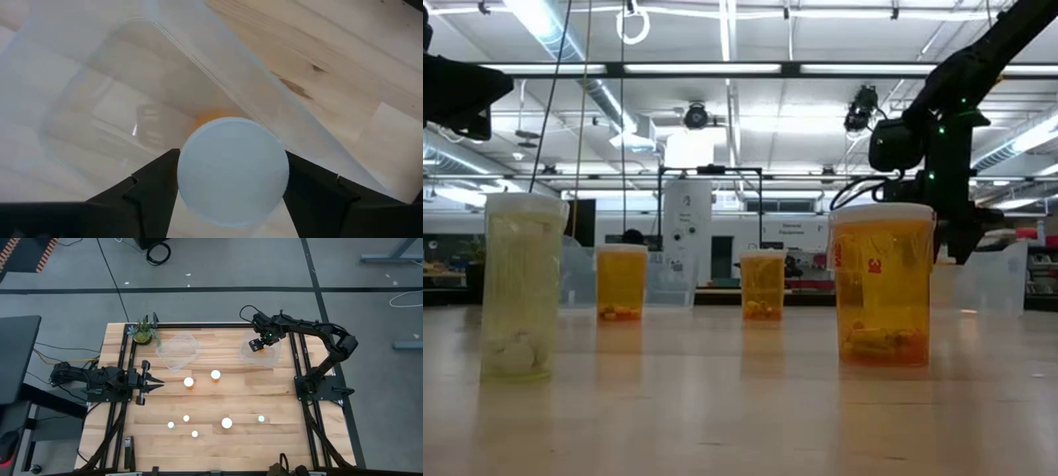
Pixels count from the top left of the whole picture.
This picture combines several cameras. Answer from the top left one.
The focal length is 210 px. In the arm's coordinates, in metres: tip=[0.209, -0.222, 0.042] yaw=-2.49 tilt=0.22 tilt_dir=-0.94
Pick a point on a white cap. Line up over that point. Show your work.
White cap: pixel (189, 176)
Where the gripper would land: (231, 157)
Offset right in the picture ≈ -0.019 m
Offset up in the picture ≈ 0.002 m
Picture right, in the arm's axes = (cos(yaw), sin(yaw)) = (cos(-2.49), sin(-2.49)) = (-0.795, -0.606)
Picture up, in the arm's axes = (-sin(yaw), cos(yaw)) = (0.606, -0.795)
Move = offset right × picture right + offset up × picture up = -0.019 × (-0.795, -0.606) + 0.002 × (0.606, -0.795) = (0.016, 0.010) m
New position = tip + move = (0.209, -0.222) + (0.016, 0.010) = (0.225, -0.212) m
Length of the move = √(0.016² + 0.010²) = 0.019 m
Already lined up (within 0.02 m)? 0.019 < 0.02, so yes
